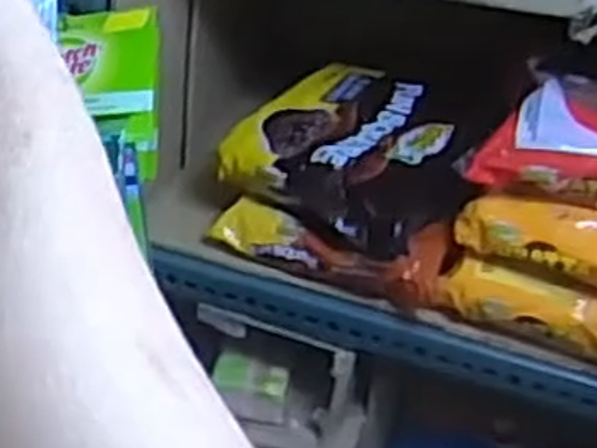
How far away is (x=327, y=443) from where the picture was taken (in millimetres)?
1036

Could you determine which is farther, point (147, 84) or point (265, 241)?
point (265, 241)

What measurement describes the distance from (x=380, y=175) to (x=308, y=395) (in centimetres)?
27.9

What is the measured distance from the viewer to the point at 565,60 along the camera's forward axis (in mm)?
880

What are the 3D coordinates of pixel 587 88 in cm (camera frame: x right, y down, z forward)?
(21.1, -10.2, 86.6)

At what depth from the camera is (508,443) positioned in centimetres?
120.4

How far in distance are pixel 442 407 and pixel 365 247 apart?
0.371 metres

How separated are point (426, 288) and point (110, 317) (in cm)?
75.0

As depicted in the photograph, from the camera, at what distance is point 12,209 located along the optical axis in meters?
0.175

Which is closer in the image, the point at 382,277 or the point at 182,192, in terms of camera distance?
the point at 382,277

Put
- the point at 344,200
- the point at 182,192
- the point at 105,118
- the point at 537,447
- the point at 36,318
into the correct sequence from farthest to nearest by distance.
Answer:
the point at 537,447
the point at 182,192
the point at 344,200
the point at 105,118
the point at 36,318

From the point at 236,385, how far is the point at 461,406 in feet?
0.923

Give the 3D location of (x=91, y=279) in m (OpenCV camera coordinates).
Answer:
(-0.034, 0.009, 0.177)

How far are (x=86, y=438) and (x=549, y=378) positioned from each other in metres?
0.810

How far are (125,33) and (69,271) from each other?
2.241 ft

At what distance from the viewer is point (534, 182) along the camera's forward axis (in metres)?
0.845

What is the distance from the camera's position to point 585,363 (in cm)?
90.1

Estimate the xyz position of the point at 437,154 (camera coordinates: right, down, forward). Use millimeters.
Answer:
(109, -56, 919)

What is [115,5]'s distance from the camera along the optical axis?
863 mm

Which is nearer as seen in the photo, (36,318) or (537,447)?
(36,318)

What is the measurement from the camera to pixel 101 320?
0.173m

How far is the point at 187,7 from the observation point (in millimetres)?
985

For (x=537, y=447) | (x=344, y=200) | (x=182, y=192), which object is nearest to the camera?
(x=344, y=200)
